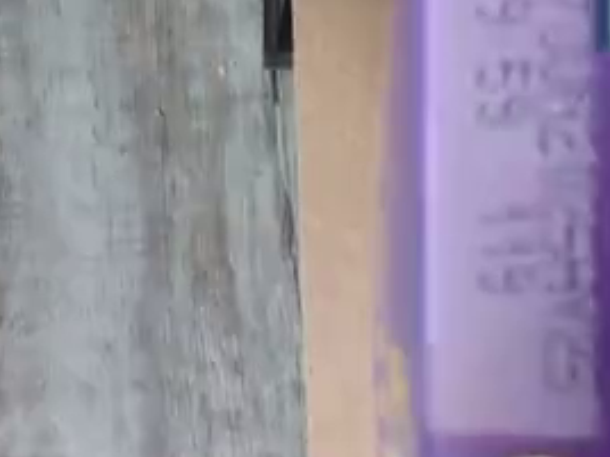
- Estimate the camera's range to pixel 139,67.
- approximately 376 millimetres
- Range to pixel 281,235?
- approximately 375 millimetres
- What depth would a depth sensor at the camera report for pixel 67,80?
- approximately 374 millimetres
- Tell me the distance from the viewpoint to pixel 192,308.
- approximately 372 millimetres
